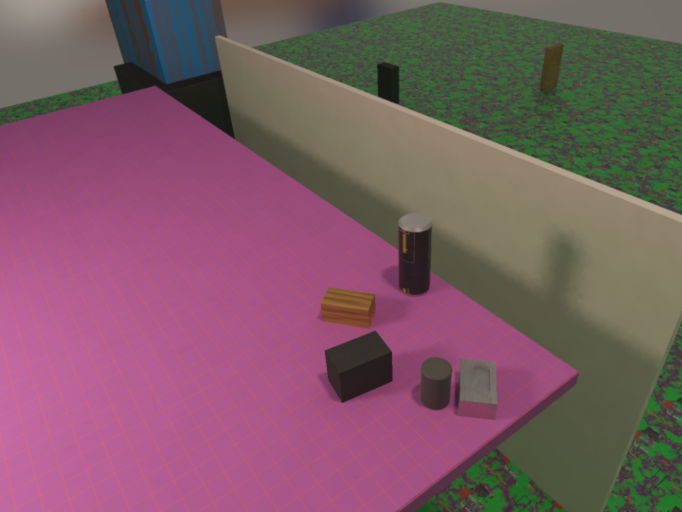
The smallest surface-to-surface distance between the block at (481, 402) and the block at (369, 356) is 9.0 centimeters.
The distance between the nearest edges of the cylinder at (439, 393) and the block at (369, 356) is 4.4 centimeters.
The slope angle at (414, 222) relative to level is 0°.
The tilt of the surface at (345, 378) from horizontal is 89°.
